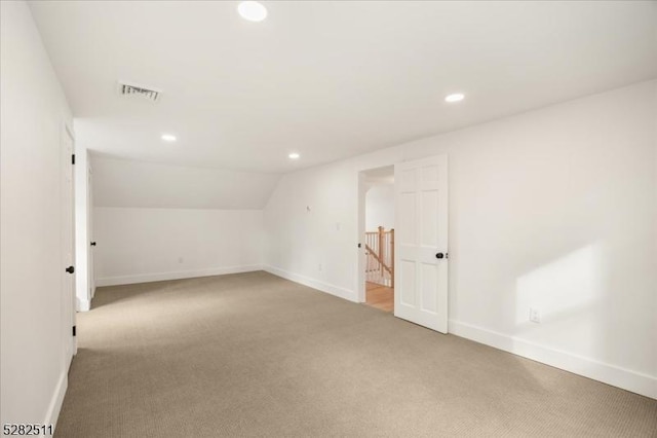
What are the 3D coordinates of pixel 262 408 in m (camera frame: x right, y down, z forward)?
(-0.48, 1.39, 2.29)

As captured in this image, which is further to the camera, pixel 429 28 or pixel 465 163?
pixel 465 163

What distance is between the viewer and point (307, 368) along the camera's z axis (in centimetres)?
290

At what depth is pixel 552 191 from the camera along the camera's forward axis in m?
2.94

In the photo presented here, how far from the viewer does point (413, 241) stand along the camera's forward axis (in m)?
4.17

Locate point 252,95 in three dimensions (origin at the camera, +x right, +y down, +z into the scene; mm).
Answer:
(-656, -1061, 2689)

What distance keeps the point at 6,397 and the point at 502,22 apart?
292 cm

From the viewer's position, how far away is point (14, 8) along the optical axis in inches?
55.2

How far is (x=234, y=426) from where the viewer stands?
6.90ft

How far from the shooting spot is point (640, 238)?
247cm

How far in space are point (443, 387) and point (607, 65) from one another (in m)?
2.66

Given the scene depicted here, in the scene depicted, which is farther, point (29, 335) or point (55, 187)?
point (55, 187)

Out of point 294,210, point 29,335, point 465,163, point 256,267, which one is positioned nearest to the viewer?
point 29,335

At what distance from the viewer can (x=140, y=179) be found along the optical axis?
6.06m

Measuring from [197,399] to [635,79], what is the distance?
4158mm

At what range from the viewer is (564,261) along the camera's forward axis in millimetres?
2867

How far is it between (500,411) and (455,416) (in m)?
0.35

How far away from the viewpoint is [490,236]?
3418 mm

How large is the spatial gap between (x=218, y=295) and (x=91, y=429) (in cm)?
360

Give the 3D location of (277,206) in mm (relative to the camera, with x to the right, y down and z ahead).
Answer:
(-1224, -309, 7555)

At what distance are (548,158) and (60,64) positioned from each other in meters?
4.05

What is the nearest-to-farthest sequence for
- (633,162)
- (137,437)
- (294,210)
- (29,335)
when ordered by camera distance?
(29,335) < (137,437) < (633,162) < (294,210)

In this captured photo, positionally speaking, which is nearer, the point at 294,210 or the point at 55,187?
the point at 55,187
